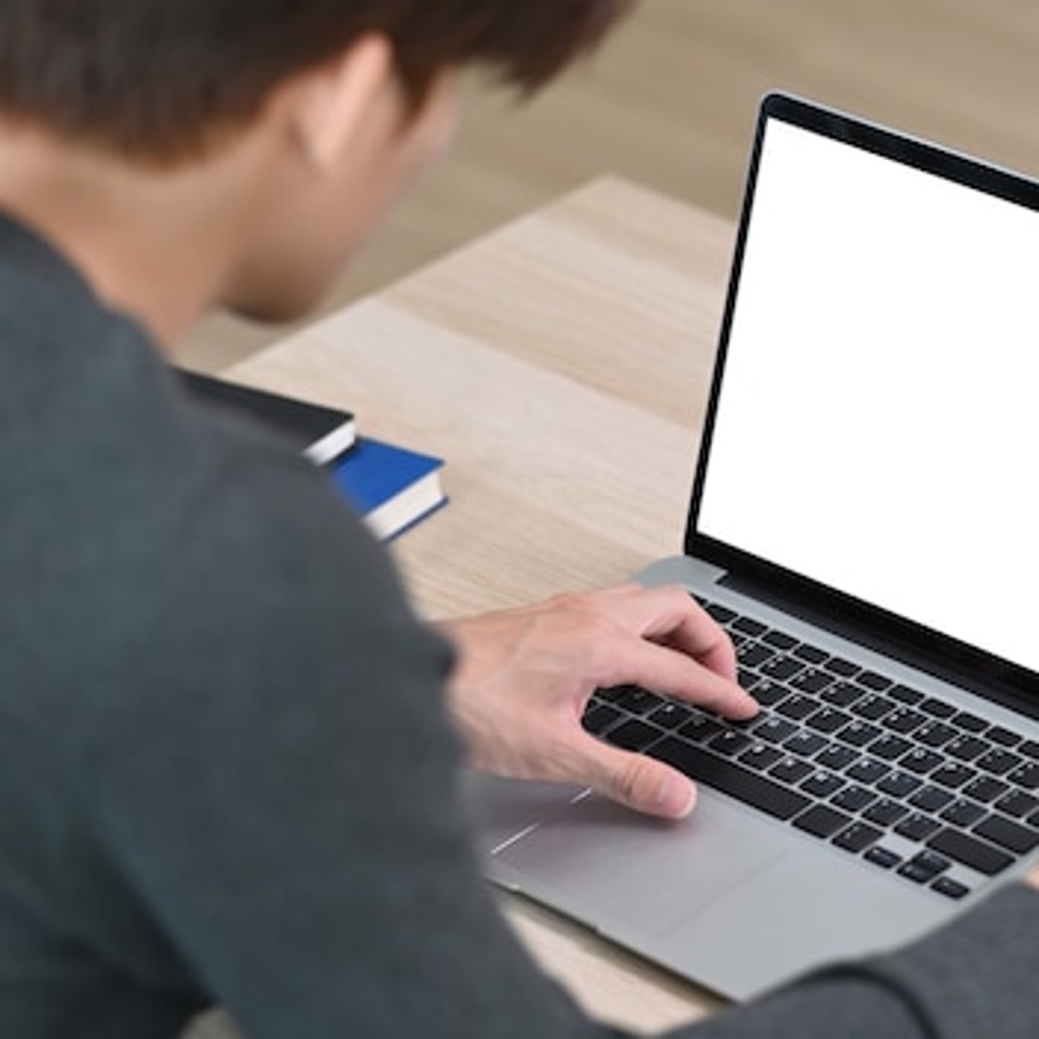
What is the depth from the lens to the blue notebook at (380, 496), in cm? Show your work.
Edge pixels: (358, 437), (425, 519)
True size across the line of sight ≈ 5.3 cm
Size in pixels = sqrt((425 - 358)^2 + (519 - 437)^2) = 106 px
Focal length ≈ 4800 px
Distance = focal length * true size / size in pixels = 4800 * 5.3 / 106 = 240.0 cm
